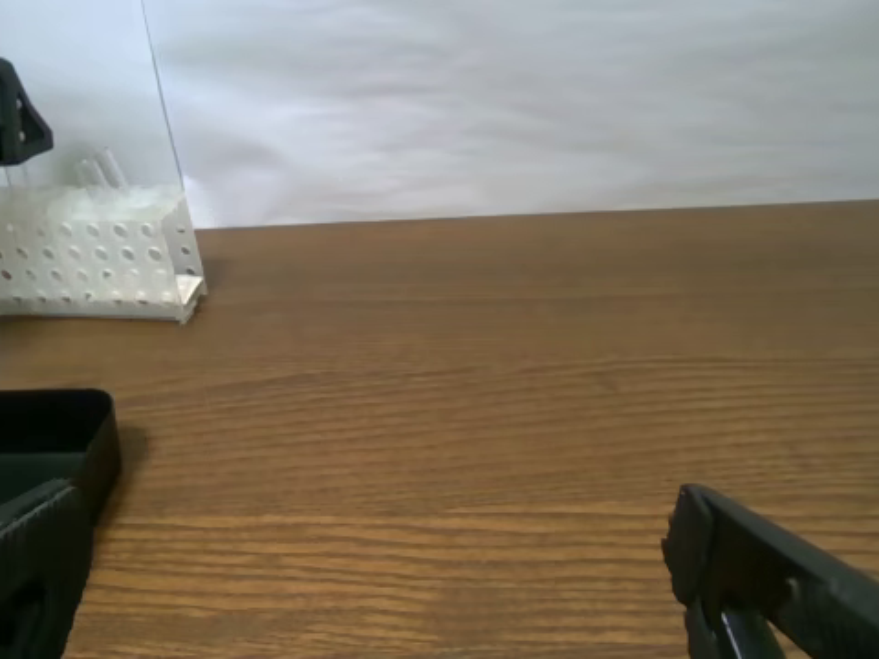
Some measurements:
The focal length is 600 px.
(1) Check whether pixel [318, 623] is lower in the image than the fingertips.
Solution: yes
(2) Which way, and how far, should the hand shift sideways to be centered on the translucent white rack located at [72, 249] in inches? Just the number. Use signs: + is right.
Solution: -9.3
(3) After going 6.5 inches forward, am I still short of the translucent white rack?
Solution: yes
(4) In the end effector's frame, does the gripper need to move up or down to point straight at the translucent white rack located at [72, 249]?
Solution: down
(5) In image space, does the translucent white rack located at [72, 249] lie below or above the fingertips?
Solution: above
